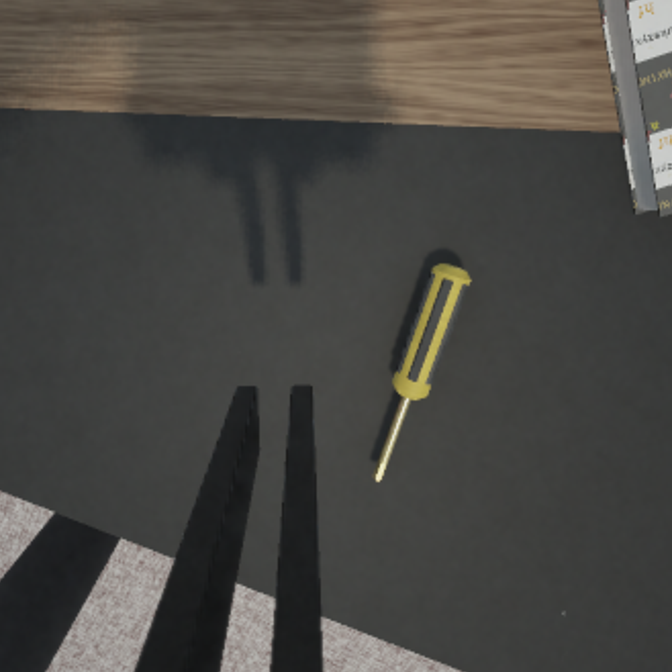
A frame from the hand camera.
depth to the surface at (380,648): 148cm
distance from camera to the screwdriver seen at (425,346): 20cm
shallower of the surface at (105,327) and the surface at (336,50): The surface at (336,50)
